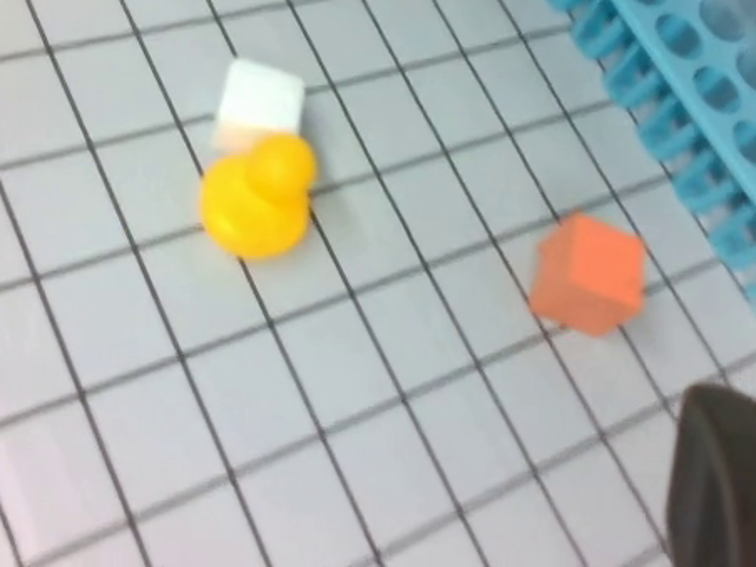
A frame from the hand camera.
<question>If the orange cube seen at (x=587, y=290) started tipping sideways toward the yellow duck seen at (x=256, y=203), which side of the orange cube seen at (x=587, y=290), left or right as the camera sees it, would need a brace?</question>
<answer>Left</answer>
<question>Suppose wrapping paper unrolled sideways across the frame reached the orange cube seen at (x=587, y=290) first and the yellow duck seen at (x=256, y=203) second. Which edge, left or right, did it start at?</question>
<answer>Right</answer>
<question>Scrolling through this picture from its upper end, which of the orange cube seen at (x=587, y=290) or the white cube seen at (x=263, y=97) do you come across first?</question>
<answer>The white cube</answer>
